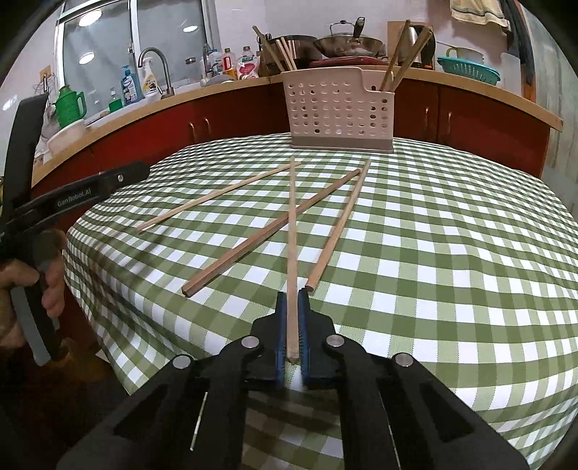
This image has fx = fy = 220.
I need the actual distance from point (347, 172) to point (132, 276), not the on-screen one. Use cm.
It comes to 26.8 cm.

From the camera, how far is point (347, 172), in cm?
26.7 cm.

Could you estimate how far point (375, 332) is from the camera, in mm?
I'd estimate 107 mm.

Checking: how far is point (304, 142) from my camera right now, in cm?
It's about 36.2 cm away.

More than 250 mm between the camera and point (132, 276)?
no

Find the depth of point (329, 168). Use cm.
Depth: 28.2 cm.

